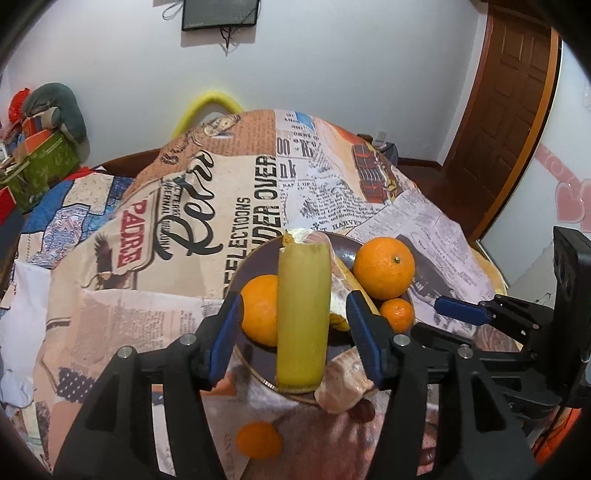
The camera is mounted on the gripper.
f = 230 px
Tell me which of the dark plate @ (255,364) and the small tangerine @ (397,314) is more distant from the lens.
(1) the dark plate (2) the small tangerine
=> 2
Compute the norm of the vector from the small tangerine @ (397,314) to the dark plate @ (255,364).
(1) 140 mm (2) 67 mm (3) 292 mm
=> 1
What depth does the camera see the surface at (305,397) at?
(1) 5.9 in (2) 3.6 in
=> 1
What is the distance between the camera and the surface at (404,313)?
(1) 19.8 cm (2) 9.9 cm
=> 1
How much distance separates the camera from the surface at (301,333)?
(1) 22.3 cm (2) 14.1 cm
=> 2
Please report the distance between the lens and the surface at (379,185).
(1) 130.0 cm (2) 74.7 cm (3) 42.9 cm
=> 3
